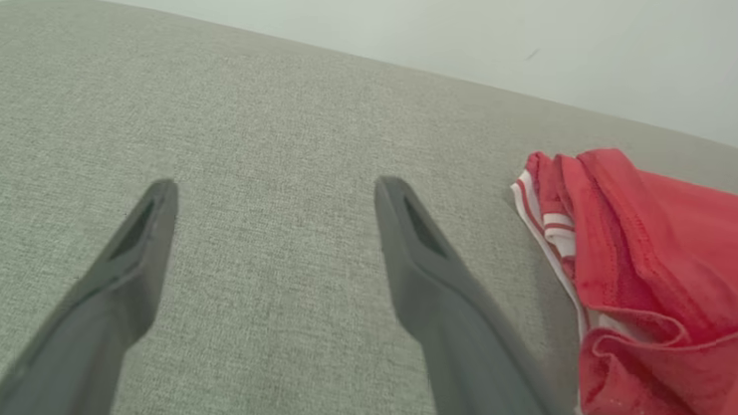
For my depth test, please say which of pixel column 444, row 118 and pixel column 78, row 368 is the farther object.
Between pixel column 444, row 118 and pixel column 78, row 368, the more distant from the lens is pixel column 444, row 118.
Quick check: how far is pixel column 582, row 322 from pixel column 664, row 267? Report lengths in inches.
In the real scene, pixel column 582, row 322 and pixel column 664, row 267 are separated by 1.8 inches, point to point.
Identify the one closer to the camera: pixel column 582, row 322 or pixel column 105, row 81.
In the depth comparison of pixel column 582, row 322 and pixel column 105, row 81, the closer one is pixel column 582, row 322.
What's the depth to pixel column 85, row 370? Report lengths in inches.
Measured from the camera, pixel column 85, row 370 is 2.4 inches away.
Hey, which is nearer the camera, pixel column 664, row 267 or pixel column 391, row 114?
Checking pixel column 664, row 267 against pixel column 391, row 114, the one with less depth is pixel column 664, row 267.
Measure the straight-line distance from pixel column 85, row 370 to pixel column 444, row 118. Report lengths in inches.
The Euclidean distance from pixel column 85, row 370 to pixel column 444, row 118 measures 13.6 inches.
